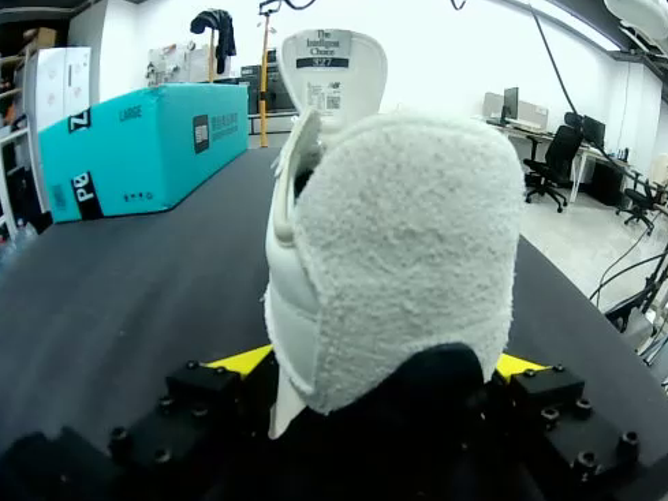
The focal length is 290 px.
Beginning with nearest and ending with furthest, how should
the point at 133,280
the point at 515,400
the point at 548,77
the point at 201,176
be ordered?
the point at 515,400 < the point at 133,280 < the point at 201,176 < the point at 548,77

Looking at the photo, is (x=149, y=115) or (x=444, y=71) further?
(x=444, y=71)

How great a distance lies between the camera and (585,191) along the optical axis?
292.9 cm

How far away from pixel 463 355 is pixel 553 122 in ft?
14.433

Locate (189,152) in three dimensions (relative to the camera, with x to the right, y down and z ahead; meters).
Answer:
(-0.212, -0.138, 0.360)

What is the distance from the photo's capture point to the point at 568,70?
224.1 centimetres

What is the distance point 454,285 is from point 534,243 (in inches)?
88.24

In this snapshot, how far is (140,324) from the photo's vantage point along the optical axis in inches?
6.13

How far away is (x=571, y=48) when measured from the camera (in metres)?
2.074

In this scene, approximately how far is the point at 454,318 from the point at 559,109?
14.628 feet

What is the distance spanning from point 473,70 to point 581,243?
7.435 ft

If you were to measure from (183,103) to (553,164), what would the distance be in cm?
314.2

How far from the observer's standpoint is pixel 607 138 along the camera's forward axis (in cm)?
243.5

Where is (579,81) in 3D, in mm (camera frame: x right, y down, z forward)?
(3208, -2351, 2278)

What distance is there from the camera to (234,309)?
173 mm

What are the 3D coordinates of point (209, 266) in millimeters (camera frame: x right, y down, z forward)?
(-100, 13, 215)

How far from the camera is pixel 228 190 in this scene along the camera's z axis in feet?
1.243

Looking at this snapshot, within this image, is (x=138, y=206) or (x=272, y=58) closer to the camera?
(x=138, y=206)

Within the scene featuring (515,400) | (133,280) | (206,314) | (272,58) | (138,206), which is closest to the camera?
(515,400)

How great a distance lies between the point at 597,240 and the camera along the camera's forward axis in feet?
5.916

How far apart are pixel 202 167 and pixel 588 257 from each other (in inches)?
96.42

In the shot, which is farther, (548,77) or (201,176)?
(548,77)

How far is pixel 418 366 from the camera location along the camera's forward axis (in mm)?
59
